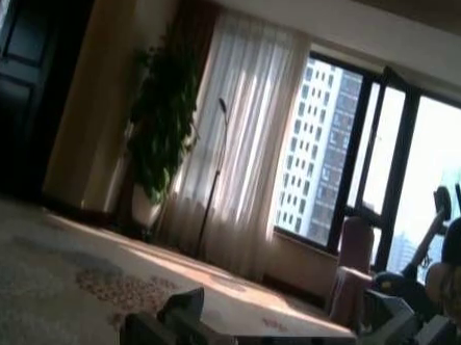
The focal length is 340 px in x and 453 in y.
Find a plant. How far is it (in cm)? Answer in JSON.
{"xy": [160, 143], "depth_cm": 331.7}
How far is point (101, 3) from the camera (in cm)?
333.2
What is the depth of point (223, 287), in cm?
291.7
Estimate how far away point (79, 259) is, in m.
2.050
